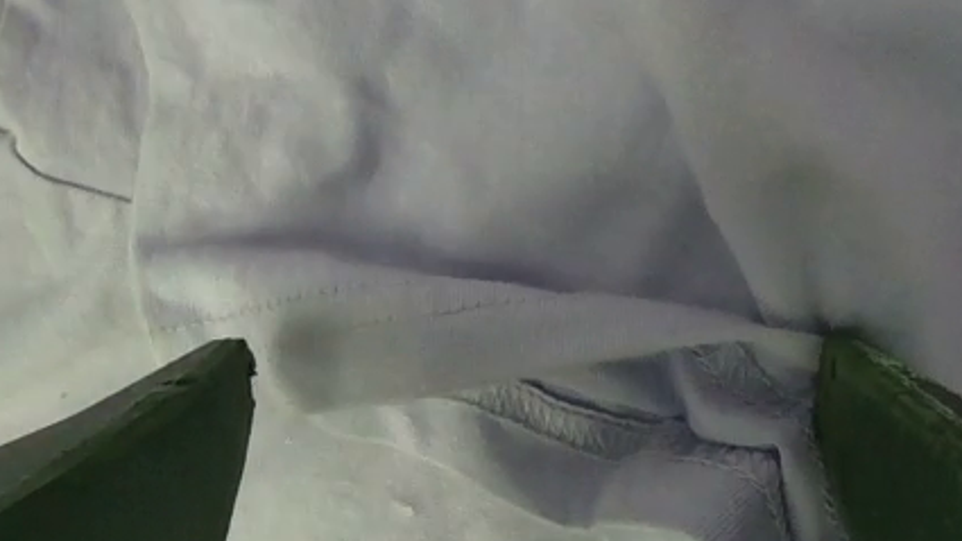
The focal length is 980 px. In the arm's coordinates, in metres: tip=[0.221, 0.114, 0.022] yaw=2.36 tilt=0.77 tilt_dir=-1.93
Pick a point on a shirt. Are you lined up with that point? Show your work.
Shirt: at (653, 426)
Going straight down, the gripper lands at: (550, 349)
Offset right in the image ≈ 0.016 m
Offset up in the image ≈ -0.013 m
Image right, in the arm's axes = (cos(yaw), sin(yaw)) = (cos(2.36), sin(2.36)) = (-0.710, 0.704)
Image up, in the arm's axes = (-sin(yaw), cos(yaw)) = (-0.704, -0.710)
Move = offset right · image right + offset up · image up = 0.016 · (-0.710, 0.704) + (-0.013) · (-0.704, -0.710) = (-0.002, 0.020) m
Goal = tip + move = (0.221, 0.114) + (-0.002, 0.020) = (0.219, 0.134) m
Length of the move = √((-0.002)² + 0.020²) = 0.02010 m
Lined up (within 0.02 m)? 0.02010 ≥ 0.02, so no
